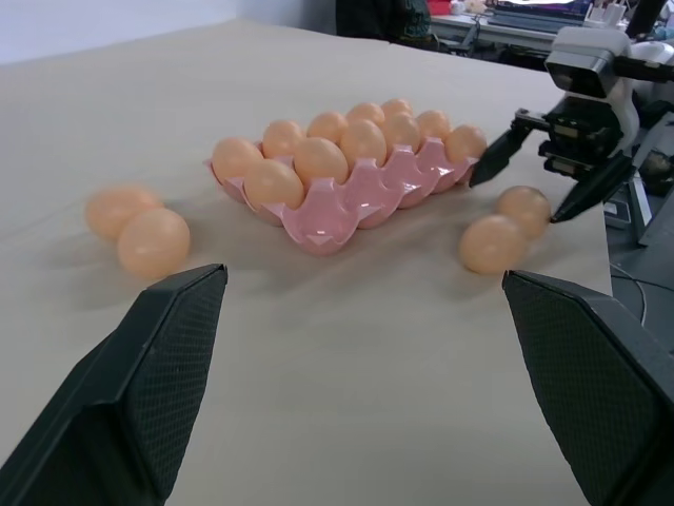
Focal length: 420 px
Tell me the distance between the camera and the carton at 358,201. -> approx. 294 mm
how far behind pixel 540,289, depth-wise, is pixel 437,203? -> approx. 286 mm
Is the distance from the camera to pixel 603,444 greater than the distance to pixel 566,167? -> no
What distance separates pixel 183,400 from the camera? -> approx. 74 mm
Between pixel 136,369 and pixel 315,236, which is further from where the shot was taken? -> pixel 315,236
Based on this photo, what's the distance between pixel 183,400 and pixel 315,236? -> approx. 203 mm
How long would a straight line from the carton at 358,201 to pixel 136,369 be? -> approx. 244 mm
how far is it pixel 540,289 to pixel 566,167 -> approx. 302 mm
